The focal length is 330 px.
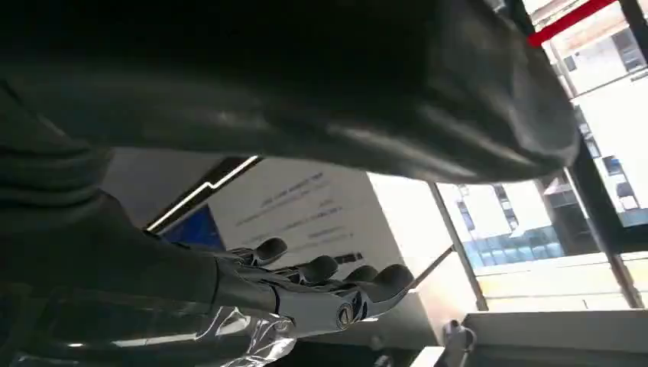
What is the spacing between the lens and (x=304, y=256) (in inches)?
138.05

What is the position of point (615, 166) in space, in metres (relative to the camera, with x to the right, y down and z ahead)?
(2.259, -0.152, 2.541)

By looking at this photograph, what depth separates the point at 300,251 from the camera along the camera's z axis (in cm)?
353.1

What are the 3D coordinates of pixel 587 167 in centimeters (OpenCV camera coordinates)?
(211.4, -15.2, 263.4)

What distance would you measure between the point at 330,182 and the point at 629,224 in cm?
242.5

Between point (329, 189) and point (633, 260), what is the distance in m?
2.536

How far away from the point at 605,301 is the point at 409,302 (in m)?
1.708

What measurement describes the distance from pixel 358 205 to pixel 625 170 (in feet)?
6.825

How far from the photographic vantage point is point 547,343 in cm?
293.8

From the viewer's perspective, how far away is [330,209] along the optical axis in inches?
127.15

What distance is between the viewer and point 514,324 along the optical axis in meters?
3.067

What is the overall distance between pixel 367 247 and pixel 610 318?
79.21 inches

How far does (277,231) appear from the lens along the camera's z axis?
3722mm

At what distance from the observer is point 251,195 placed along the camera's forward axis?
392.3 centimetres

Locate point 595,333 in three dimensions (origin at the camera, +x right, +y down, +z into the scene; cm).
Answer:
(224.8, 122.7, 271.5)

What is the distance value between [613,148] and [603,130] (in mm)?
159

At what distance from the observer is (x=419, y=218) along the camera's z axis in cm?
322.1

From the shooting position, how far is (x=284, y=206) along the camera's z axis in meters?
3.617
